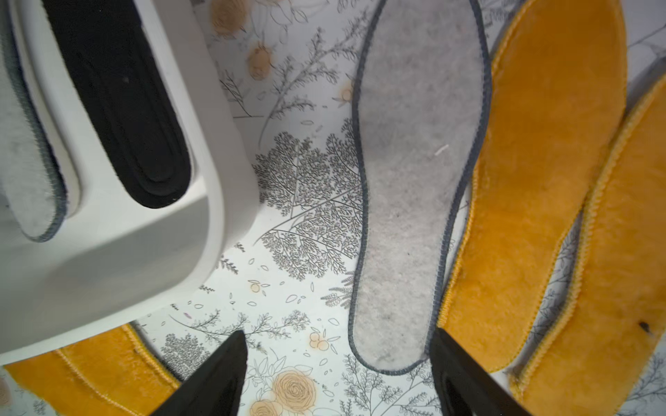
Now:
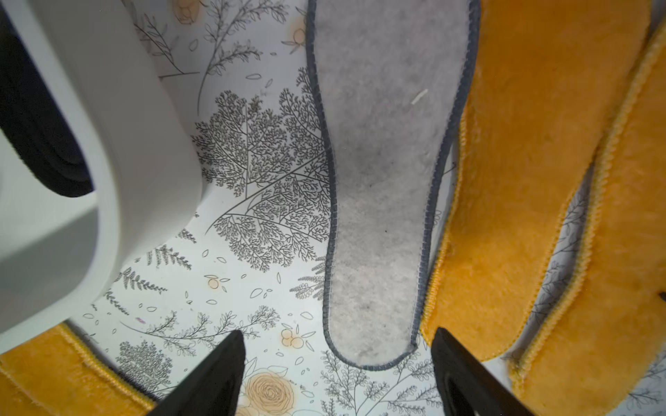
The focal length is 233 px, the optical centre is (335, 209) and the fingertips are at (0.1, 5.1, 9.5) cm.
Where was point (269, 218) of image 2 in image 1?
[308, 236]
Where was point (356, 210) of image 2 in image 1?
[384, 235]
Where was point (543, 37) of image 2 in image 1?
[540, 112]
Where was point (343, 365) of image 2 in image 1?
[362, 369]
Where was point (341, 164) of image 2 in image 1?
[374, 197]
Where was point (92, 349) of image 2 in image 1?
[142, 338]
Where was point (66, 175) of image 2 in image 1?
[148, 190]
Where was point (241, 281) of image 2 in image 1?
[279, 287]
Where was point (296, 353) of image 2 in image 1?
[321, 354]
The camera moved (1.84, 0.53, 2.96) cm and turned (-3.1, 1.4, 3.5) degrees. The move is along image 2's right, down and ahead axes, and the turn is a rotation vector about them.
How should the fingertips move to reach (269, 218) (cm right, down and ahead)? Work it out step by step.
In image 1: (308, 236)
Lens distortion: small
Without the rotation = (308, 236) rotated by (3.1, -1.4, -3.5) degrees = (304, 225)
Parallax in x = 304 - 269 = 35 px
Pixels from centre = 304 - 335 = -31 px
Depth = (focal length · move right - pixels from centre · move ahead) / parallax = (233 · 1.84 - (-31) · 2.96) / 35 = (428.72 - (-91.76)) / 35 = 520.48 / 35 = 14.9 cm
Right of the camera = (x - centre x) · depth / focal length = (269 - 335) · 14.9 / 233 = -4.2 cm
Down from the camera = (y - centre y) · depth / focal length = (218 - 209) · 14.9 / 233 = 0.6 cm
From the fingertips = (right, down, depth) - fingertips = (-4.2, 0.6, 14.9) - (0.1, 5.1, 9.5) = (-4.3, -4.5, 5.4) cm
Between the fingers? no
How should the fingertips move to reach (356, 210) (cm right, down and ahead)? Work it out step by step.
In image 1: (384, 235)
Lens distortion: small
Without the rotation = (384, 235) rotated by (3.1, -1.4, -3.5) degrees = (379, 219)
Parallax in x = 379 - 356 = 23 px
Pixels from centre = 379 - 335 = 44 px
Depth = (focal length · move right - pixels from centre · move ahead) / parallax = (233 · 1.84 - 44 · 2.96) / 23 = (428.72 - 130.24) / 23 = 298.48 / 23 = 13.0 cm
Right of the camera = (x - centre x) · depth / focal length = (356 - 335) · 13.0 / 233 = 1.2 cm
Down from the camera = (y - centre y) · depth / focal length = (210 - 209) · 13.0 / 233 = 0.1 cm
From the fingertips = (right, down, depth) - fingertips = (1.2, 0.1, 13.0) - (0.1, 5.1, 9.5) = (1.1, -5.0, 3.5) cm
Between the fingers? no
